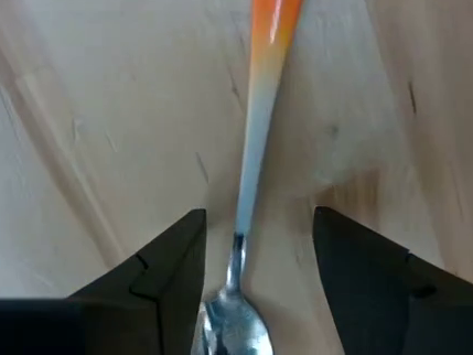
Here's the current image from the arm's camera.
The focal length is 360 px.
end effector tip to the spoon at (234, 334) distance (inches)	1.6
